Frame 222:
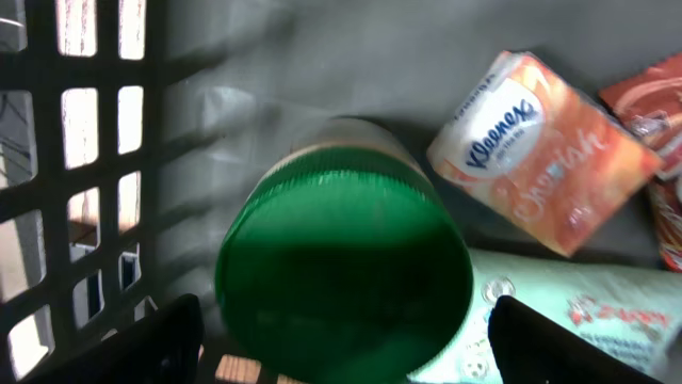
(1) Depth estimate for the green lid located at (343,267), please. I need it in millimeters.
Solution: 83
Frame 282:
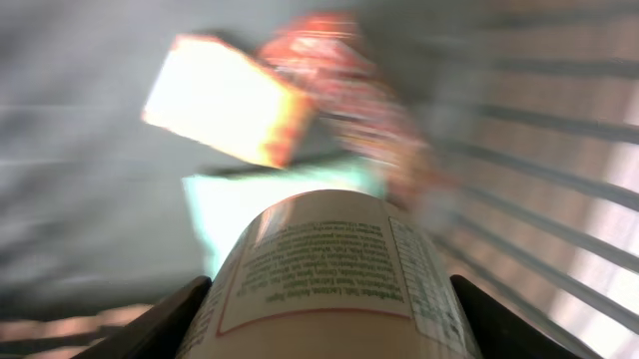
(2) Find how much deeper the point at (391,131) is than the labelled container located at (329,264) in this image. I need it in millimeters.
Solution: 192
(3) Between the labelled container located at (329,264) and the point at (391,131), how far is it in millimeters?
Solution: 207
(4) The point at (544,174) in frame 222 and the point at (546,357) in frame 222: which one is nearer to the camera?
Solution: point at (546,357) in frame 222
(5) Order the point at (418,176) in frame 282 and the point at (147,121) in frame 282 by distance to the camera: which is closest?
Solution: point at (147,121) in frame 282
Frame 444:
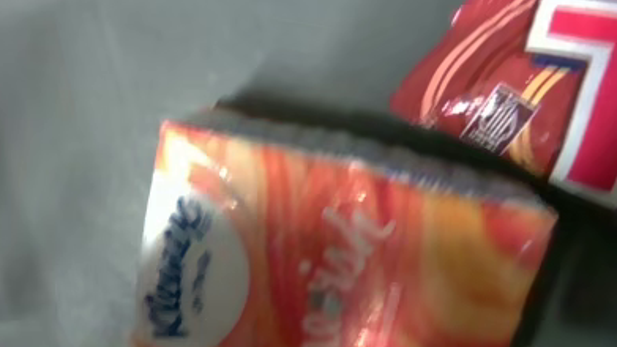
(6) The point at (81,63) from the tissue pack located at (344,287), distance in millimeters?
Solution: 86
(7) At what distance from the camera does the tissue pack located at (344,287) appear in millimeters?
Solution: 93
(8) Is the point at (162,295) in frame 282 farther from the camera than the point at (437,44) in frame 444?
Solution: Yes.
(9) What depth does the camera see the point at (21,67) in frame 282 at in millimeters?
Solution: 170
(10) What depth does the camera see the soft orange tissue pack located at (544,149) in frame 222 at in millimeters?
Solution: 129
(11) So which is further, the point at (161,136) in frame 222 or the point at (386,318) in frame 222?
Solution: point at (161,136) in frame 222
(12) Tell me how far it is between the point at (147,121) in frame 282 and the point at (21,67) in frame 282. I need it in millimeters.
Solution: 63
